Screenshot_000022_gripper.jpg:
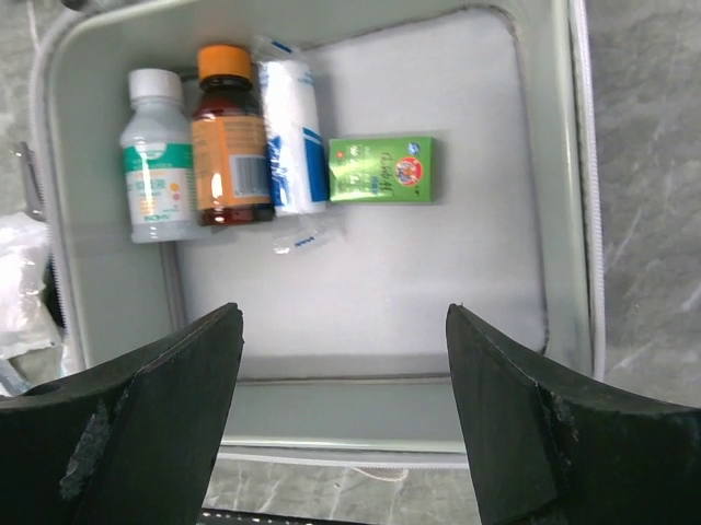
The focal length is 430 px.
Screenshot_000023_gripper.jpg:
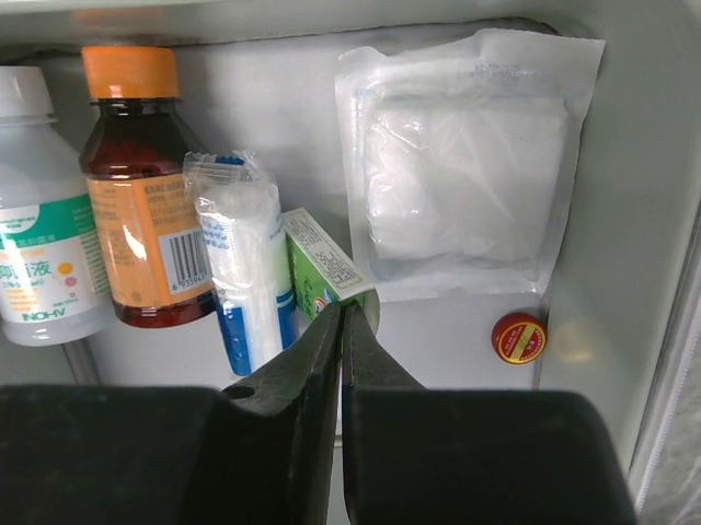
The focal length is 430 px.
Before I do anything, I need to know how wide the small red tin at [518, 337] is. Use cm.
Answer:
2.6
